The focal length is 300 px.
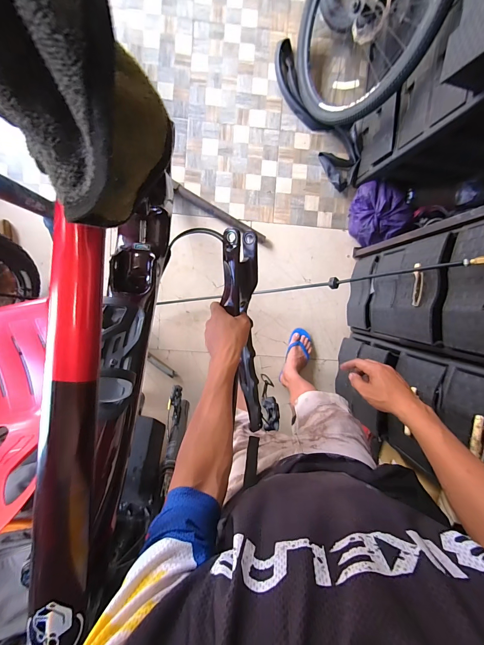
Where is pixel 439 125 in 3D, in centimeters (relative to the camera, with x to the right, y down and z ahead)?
(57.0, -56.7, 85.3)

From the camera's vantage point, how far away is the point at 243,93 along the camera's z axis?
127.1 cm

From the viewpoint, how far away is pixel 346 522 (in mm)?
286

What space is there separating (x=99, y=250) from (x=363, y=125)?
1.429 metres

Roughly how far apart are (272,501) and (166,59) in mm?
1609

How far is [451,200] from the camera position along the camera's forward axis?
119.6 cm

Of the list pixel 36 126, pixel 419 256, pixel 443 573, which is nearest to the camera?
pixel 36 126

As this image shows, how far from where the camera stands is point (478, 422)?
2.117ft

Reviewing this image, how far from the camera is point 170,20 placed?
1222mm

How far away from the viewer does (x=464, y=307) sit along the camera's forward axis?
696 millimetres

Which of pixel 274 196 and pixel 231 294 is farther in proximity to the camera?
pixel 274 196

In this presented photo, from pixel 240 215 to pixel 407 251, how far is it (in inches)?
27.05

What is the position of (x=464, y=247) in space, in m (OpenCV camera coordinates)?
(0.536, -0.180, 0.714)

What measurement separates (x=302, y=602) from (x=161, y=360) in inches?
46.62

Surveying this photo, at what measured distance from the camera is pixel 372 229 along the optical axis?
4.012 ft

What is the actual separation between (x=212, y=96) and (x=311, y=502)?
1.508m

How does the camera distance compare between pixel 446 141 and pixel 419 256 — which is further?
pixel 446 141

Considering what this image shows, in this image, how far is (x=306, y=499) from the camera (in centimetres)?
33.3

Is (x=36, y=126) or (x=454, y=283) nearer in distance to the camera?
(x=36, y=126)

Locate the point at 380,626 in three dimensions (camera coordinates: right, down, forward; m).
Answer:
(0.087, 0.192, 0.187)

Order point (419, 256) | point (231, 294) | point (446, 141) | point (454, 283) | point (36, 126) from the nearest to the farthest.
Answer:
point (36, 126) < point (231, 294) < point (454, 283) < point (419, 256) < point (446, 141)

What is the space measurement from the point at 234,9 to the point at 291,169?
684 mm

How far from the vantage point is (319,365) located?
1363 mm
